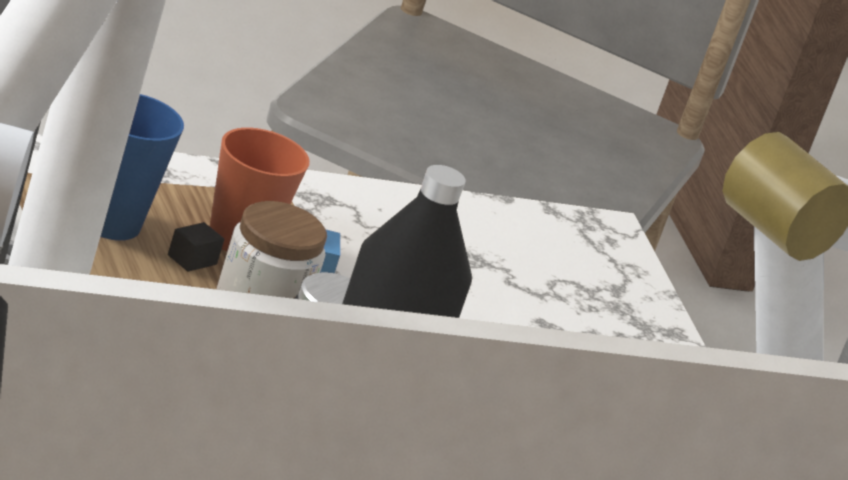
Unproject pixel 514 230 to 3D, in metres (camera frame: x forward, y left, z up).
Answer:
(2.839, -0.086, 0.009)

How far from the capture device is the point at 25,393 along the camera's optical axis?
5.855ft

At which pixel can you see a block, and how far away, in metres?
(195, 246), 2.582 metres

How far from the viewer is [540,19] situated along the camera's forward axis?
365.6 cm

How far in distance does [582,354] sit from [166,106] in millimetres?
828

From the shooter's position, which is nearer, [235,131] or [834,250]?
[235,131]

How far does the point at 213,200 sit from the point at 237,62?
1.867m

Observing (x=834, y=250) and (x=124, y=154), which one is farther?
(x=834, y=250)

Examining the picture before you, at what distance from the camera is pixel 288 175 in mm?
2599

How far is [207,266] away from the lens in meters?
2.610

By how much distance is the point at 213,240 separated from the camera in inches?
102.23

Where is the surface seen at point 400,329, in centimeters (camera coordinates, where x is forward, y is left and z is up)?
(182.4, 1.4, -5.5)

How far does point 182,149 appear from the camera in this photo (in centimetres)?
421.5

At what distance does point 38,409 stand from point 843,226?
723mm

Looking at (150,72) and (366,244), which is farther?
(150,72)

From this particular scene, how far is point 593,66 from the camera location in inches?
190.95

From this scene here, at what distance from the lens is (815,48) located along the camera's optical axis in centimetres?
412.7

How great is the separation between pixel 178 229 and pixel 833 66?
175.8 cm

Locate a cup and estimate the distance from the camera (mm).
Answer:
(254, 175), 2593 mm
